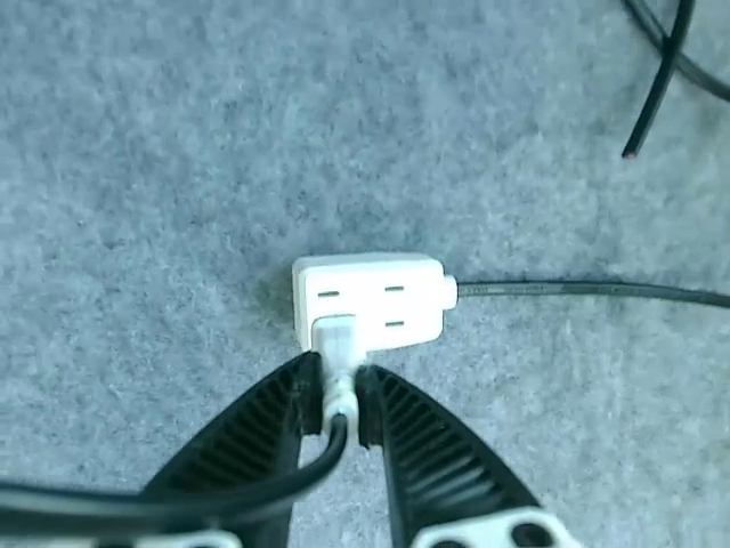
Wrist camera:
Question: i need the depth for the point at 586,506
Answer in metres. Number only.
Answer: 0.234

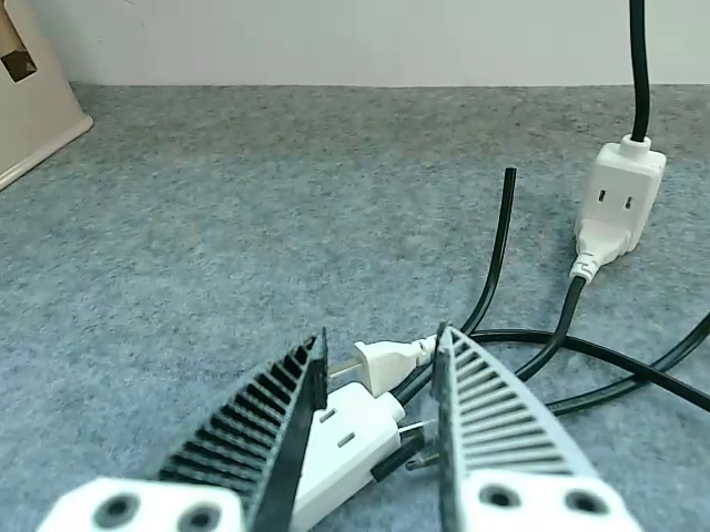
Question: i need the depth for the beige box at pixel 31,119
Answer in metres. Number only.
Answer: 0.379

